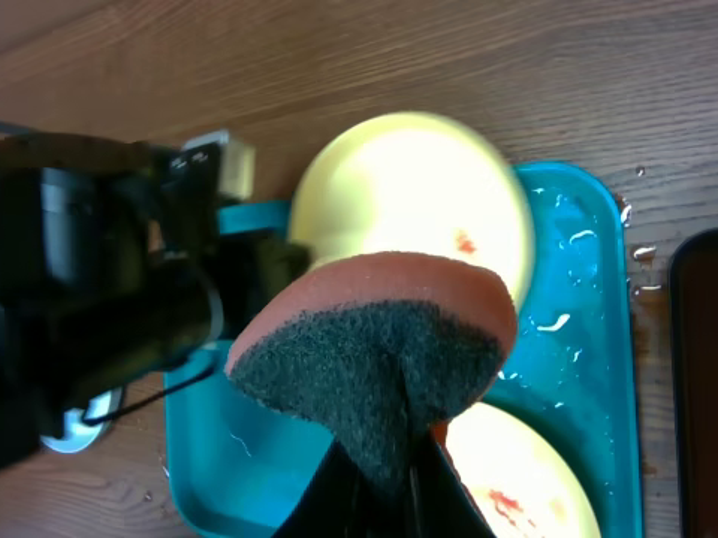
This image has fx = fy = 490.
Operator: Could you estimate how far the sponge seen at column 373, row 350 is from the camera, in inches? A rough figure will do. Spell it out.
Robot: Three inches.
